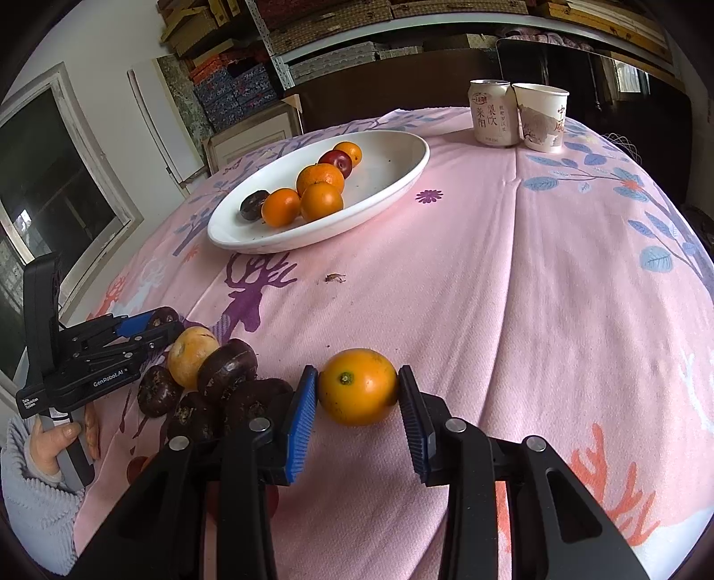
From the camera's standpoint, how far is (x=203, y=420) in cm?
12.9

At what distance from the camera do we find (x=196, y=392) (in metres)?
0.15

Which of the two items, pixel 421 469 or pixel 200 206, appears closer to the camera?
pixel 421 469

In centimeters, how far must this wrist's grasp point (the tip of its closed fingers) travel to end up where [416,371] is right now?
2.9

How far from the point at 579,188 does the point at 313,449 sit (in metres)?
0.30

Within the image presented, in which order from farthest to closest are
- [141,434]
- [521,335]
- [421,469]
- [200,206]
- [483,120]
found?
[200,206]
[483,120]
[141,434]
[521,335]
[421,469]

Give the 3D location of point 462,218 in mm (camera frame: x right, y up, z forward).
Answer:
(83, 68, 202)

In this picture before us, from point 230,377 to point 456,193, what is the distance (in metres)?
0.23

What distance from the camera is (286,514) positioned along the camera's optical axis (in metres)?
0.10

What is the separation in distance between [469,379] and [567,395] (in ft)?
0.17

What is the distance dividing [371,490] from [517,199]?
0.782ft

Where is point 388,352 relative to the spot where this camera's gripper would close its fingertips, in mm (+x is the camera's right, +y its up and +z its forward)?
(15, 10, 19)

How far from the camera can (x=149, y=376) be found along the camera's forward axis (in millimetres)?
159

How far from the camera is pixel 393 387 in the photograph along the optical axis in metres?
0.11

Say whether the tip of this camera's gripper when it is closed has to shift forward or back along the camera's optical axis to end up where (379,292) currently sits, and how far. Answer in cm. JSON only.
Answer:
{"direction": "forward", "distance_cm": 4.9}

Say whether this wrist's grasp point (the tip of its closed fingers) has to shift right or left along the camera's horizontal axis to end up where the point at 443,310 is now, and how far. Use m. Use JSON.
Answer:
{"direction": "right", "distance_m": 0.048}

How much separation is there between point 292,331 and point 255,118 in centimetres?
135.7

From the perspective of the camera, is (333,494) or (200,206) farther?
(200,206)

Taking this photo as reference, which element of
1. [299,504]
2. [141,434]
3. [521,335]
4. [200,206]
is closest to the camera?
[299,504]

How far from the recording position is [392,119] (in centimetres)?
44.7

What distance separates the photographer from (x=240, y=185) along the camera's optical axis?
1.090 feet

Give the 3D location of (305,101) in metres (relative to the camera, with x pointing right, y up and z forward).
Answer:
(-0.243, 0.914, 0.979)

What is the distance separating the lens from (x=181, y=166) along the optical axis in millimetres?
1159

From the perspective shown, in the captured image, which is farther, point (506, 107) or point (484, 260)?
point (506, 107)

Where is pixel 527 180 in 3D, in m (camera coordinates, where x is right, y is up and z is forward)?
(0.164, 0.121, 0.211)

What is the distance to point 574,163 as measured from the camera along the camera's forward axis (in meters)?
0.20

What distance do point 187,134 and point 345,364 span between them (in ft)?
5.64
